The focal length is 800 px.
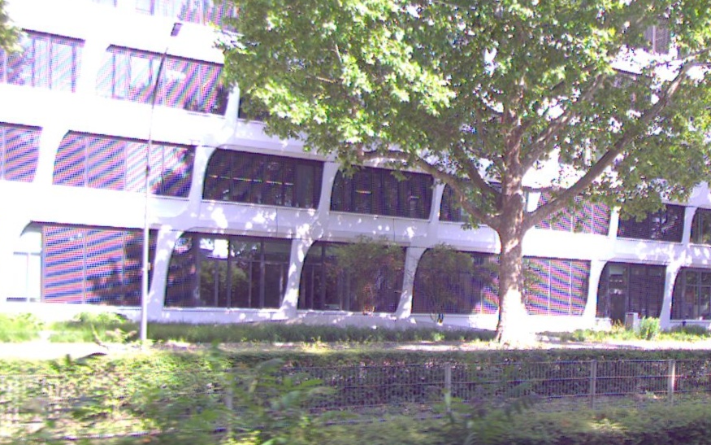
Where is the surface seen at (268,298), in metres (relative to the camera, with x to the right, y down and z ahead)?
(-4.63, 4.01, 43.94)

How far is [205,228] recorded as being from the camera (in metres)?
35.3

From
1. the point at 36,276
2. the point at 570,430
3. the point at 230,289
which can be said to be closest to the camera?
the point at 570,430

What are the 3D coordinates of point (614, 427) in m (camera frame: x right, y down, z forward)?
(1.71, 1.29, 5.02)

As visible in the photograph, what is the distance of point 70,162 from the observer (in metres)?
33.4

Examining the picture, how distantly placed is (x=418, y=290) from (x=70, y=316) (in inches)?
665

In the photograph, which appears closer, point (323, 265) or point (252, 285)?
point (323, 265)

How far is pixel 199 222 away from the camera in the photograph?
35.0 m

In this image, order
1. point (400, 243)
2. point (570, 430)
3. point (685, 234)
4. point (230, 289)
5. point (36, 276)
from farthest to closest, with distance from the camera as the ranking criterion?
point (685, 234), point (230, 289), point (400, 243), point (36, 276), point (570, 430)

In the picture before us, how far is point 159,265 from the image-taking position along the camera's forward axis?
3410cm

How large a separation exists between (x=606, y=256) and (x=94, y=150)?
27235mm

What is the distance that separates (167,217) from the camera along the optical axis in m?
34.4

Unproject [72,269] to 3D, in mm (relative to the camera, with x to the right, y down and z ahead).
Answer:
(-11086, 1876, 33072)

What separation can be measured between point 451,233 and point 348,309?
35.2ft

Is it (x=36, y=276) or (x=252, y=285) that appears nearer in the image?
(x=36, y=276)

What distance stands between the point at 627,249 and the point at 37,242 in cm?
3033

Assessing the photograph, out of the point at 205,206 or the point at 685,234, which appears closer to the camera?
the point at 205,206

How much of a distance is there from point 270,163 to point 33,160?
9.43 m

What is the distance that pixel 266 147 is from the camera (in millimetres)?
36704

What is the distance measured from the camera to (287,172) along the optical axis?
3692cm

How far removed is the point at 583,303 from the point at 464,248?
40.2 ft

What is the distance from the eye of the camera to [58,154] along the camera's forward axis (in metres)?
33.2

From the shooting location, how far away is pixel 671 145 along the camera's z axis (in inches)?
1349
